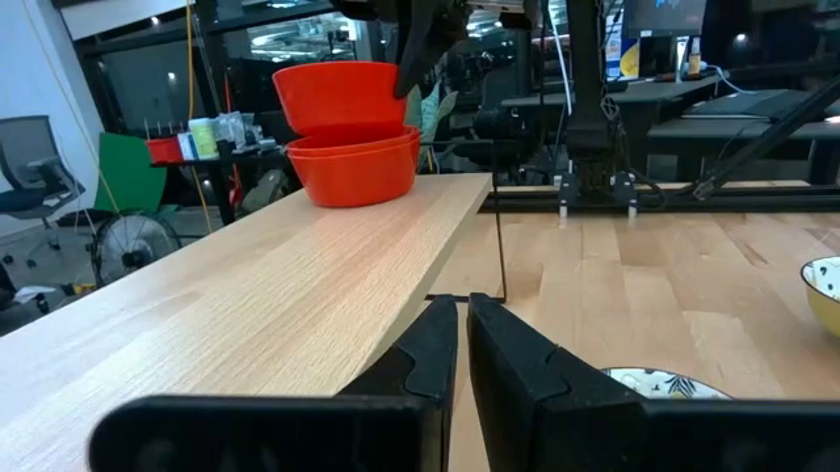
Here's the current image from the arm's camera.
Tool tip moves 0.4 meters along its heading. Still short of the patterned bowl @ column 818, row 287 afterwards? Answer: No.
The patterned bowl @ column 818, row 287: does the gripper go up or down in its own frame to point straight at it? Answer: Down.
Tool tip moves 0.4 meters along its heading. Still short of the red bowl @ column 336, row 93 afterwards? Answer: No.
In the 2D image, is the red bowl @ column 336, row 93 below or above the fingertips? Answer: Above.
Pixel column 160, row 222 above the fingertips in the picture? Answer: Yes.
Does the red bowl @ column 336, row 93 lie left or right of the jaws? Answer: Left.
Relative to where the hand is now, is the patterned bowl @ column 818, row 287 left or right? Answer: Right.
